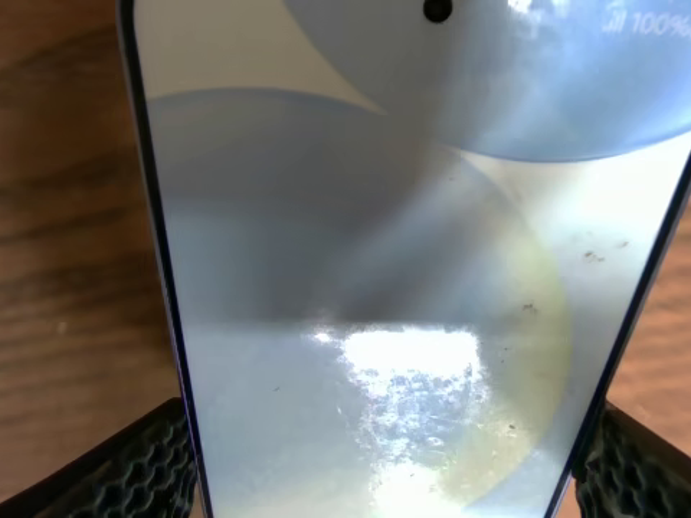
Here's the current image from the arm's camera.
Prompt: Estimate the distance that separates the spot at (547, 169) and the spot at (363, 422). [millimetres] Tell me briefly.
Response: A string stretched from the spot at (547, 169) to the spot at (363, 422) would measure 54 millimetres.

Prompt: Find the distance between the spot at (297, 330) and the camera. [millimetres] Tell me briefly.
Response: The spot at (297, 330) appears at a camera distance of 76 millimetres.

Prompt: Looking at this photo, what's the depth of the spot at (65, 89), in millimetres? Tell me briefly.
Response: Measured from the camera, the spot at (65, 89) is 76 millimetres away.

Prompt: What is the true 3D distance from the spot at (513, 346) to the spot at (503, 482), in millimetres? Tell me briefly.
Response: The estimated distance from the spot at (503, 482) to the spot at (513, 346) is 34 millimetres.

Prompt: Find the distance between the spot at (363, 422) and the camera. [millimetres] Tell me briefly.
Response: The camera sees the spot at (363, 422) at a depth of 86 millimetres.

